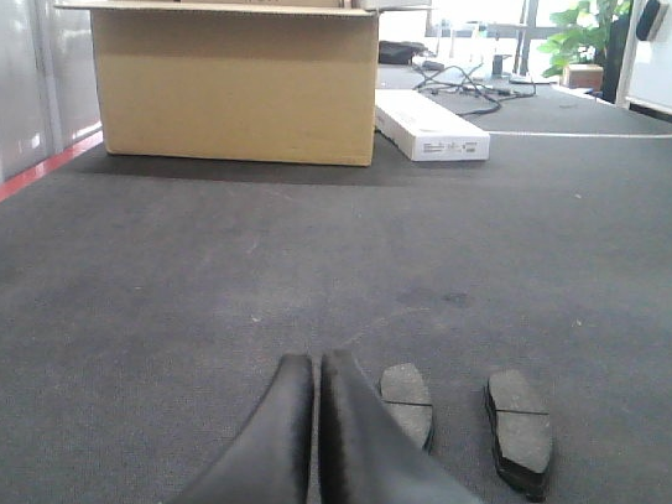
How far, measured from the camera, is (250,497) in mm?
74

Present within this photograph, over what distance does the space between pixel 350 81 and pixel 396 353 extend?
602 millimetres

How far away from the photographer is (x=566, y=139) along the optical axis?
131.1cm

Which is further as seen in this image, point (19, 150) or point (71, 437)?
point (19, 150)

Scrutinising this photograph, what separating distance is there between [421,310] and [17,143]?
74.5cm

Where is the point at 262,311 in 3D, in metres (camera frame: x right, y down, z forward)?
(-0.064, 0.052, 0.532)

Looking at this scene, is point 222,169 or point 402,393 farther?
point 222,169

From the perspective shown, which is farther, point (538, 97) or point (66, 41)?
point (538, 97)

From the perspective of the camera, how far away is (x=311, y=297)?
1.848 feet

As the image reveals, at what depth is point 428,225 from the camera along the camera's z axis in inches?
29.92

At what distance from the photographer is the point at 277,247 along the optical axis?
67.7cm

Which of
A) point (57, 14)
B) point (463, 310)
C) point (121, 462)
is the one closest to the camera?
point (121, 462)

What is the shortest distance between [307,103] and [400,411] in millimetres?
690

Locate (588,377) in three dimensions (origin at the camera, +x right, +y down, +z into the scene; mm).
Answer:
(184, 92, 461)

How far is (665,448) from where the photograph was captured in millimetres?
392

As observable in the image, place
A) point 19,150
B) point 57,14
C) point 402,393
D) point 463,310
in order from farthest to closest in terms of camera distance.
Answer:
1. point 57,14
2. point 19,150
3. point 463,310
4. point 402,393

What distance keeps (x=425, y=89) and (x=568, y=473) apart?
1.785 m

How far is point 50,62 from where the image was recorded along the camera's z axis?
1.055 m

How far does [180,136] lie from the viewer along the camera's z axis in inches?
39.73

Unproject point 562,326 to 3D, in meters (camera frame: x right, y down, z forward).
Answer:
(0.192, 0.063, 0.533)

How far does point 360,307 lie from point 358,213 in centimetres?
26.9

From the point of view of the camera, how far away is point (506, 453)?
36.2 centimetres

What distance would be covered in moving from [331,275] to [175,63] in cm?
53.8
